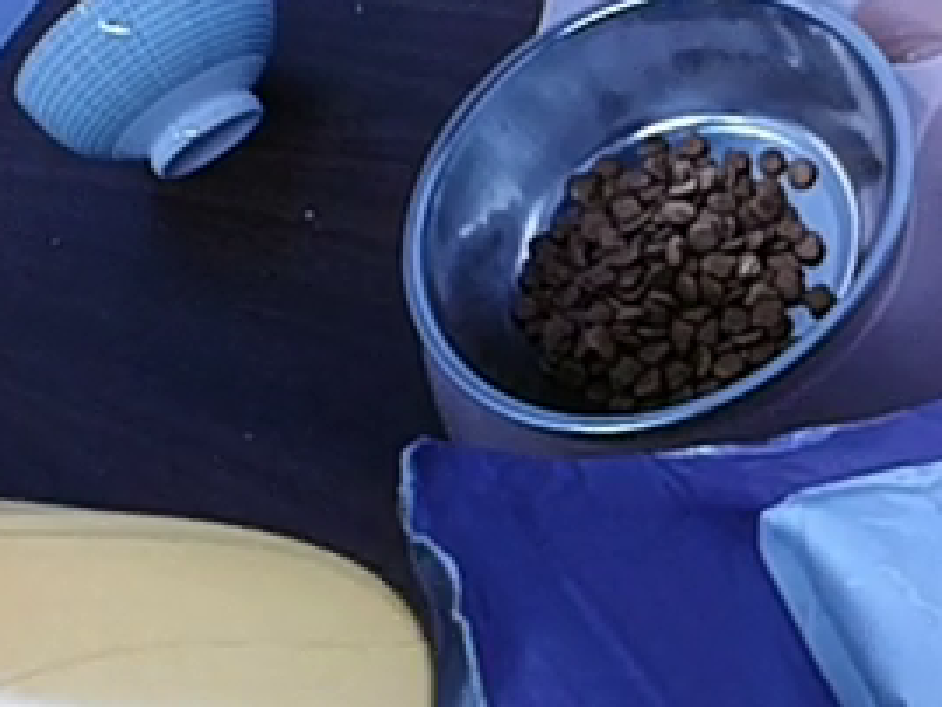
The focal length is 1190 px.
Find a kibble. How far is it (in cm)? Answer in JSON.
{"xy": [667, 281], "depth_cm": 32.1}
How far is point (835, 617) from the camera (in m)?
0.127
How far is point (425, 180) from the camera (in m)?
0.334
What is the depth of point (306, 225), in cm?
42.6
